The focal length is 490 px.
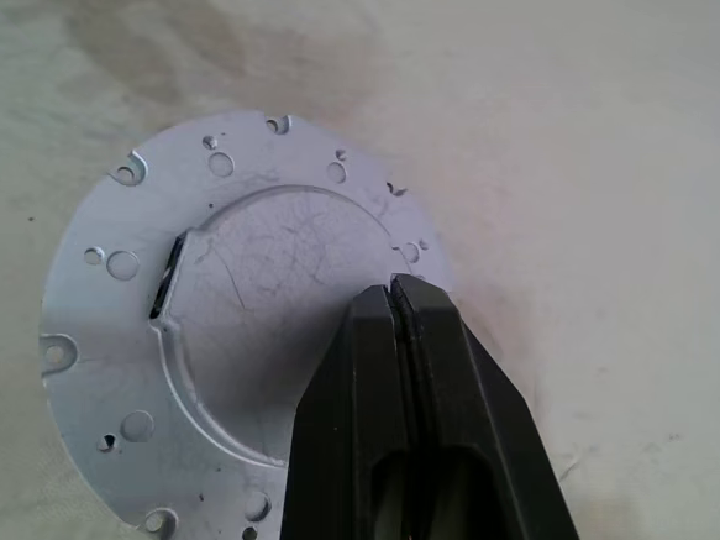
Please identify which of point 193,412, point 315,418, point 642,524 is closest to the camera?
point 315,418

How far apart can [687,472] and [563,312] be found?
6.7 centimetres

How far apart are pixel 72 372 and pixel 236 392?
2.8 centimetres

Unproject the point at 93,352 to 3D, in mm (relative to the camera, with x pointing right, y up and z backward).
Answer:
(-46, -14, -82)

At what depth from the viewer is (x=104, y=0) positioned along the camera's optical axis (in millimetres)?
230

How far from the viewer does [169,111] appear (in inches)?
8.00

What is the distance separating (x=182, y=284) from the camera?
0.09 meters

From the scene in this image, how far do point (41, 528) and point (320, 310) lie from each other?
9.4cm

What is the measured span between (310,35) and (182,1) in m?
0.07

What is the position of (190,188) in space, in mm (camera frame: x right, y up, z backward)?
(-34, 16, -97)

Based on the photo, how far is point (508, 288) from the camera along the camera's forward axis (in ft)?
0.64

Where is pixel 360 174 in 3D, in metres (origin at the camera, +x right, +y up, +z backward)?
(0.000, 0.024, -0.121)

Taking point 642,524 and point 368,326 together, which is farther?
point 642,524

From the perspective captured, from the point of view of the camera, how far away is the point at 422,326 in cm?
7.6

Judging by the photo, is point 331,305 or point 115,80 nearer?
point 331,305

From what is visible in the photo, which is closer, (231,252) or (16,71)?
(231,252)

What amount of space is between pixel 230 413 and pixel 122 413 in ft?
0.06

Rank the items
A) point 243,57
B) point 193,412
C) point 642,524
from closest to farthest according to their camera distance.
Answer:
point 193,412
point 642,524
point 243,57

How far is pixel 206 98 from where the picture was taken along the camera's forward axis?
213 millimetres

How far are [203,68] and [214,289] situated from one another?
168 millimetres

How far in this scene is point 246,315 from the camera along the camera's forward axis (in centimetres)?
9.5

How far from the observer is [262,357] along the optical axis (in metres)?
0.09

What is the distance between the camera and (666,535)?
15.7 centimetres
